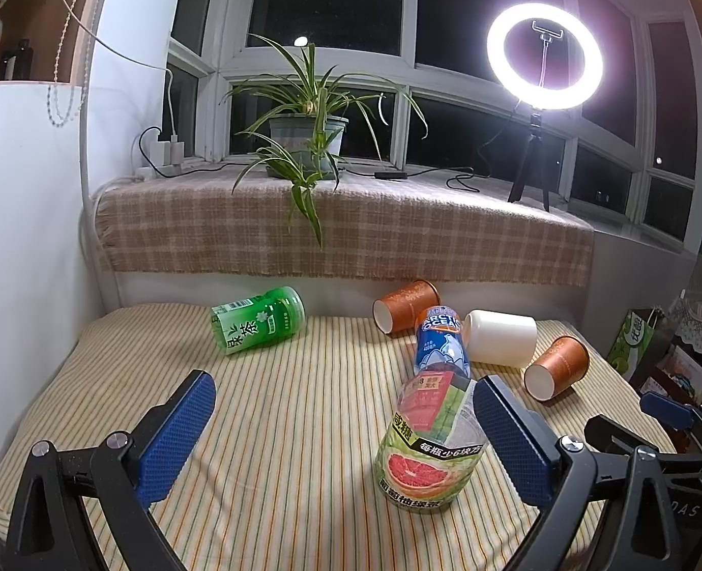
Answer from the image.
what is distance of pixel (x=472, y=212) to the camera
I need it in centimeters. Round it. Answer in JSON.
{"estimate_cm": 46}
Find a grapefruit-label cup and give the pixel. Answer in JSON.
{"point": [430, 449]}
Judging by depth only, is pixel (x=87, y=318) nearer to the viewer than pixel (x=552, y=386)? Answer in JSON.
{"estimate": false}
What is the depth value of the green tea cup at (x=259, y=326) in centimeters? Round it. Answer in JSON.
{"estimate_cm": 38}
